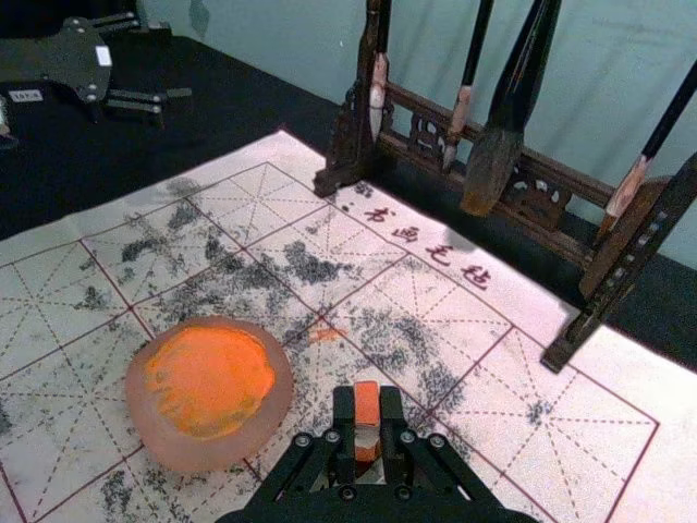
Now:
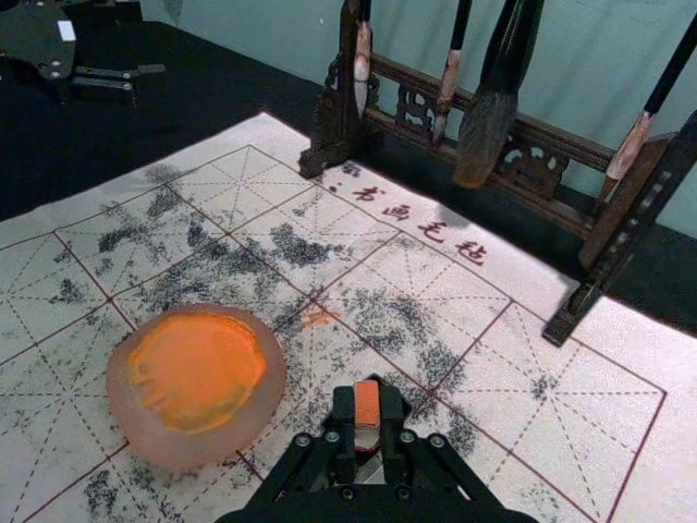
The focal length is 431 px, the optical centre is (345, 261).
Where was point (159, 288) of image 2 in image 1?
[177, 298]
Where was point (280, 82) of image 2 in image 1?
[299, 100]
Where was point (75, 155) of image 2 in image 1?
[102, 166]
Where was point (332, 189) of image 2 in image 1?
[345, 208]
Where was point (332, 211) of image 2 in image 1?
[344, 231]
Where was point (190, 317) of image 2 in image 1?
[204, 328]
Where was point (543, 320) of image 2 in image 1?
[542, 347]
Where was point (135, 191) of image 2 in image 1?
[157, 203]
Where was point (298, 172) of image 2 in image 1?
[313, 191]
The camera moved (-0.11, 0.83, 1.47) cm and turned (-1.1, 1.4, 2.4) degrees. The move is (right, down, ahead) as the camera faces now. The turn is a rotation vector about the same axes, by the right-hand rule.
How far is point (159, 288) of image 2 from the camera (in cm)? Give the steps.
Same point in image 1: (177, 298)
Lens distortion: small
Without the rotation = (177, 298) rotated by (1.1, -1.4, -2.4) degrees = (167, 297)
Parallax in y = 297 - 288 = 9 px, too small to triangulate
Estimated depth ~ 30.3 cm
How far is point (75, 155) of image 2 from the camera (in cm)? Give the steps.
Same point in image 1: (102, 166)
Lens distortion: small
Without the rotation = (102, 166) rotated by (1.1, -1.4, -2.4) degrees = (83, 167)
Parallax in y = 167 - 155 = 12 px
Pixels from centre = 167 - 261 = -94 px
Depth = (focal length * move down - pixels from centre * move ahead) / parallax = (431 * 0.83 - (-94) * 1.47) / 12 = (357.73 - (-138.18)) / 12 = 495.91 / 12 = 41.3 cm
